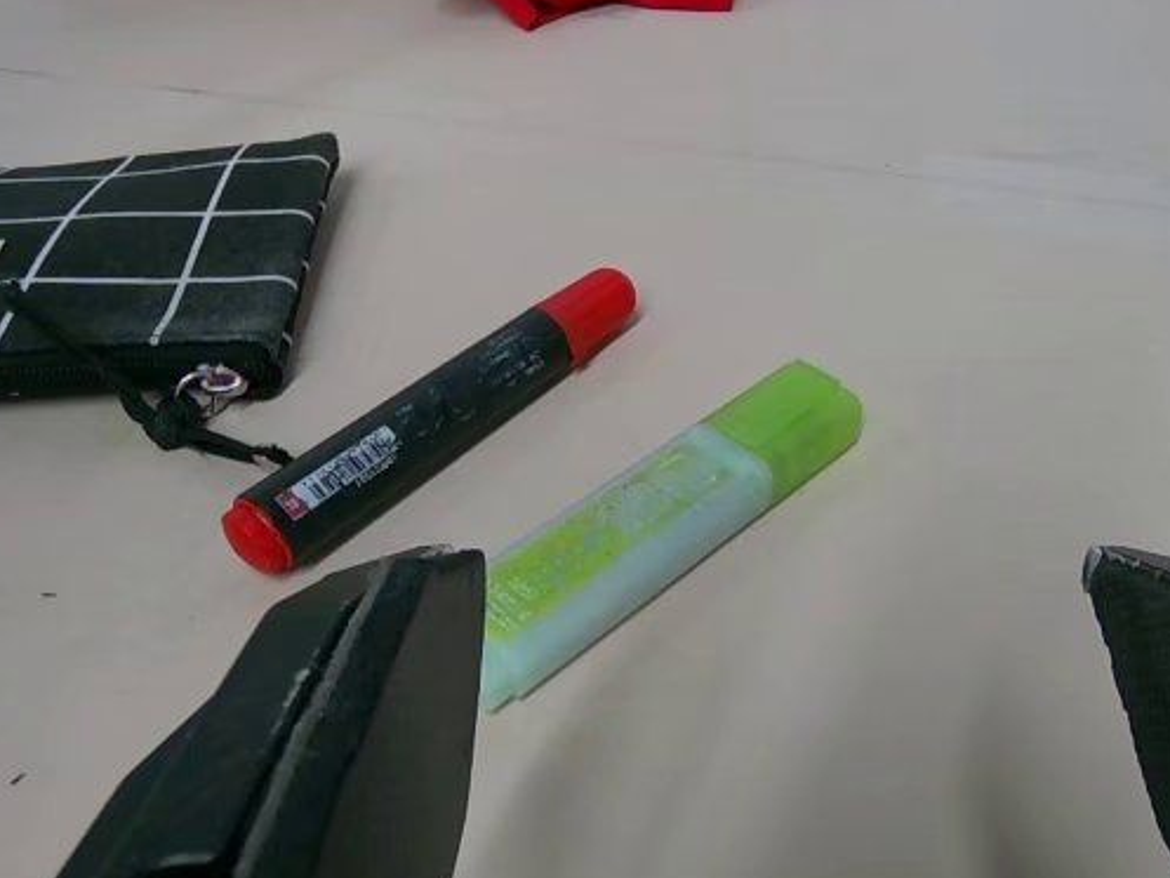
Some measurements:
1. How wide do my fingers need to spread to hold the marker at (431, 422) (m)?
0.019 m.
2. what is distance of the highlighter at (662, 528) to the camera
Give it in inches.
7.2 in.
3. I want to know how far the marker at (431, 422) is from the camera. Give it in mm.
207 mm.
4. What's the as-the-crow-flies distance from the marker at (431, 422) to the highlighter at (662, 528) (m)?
0.062 m.
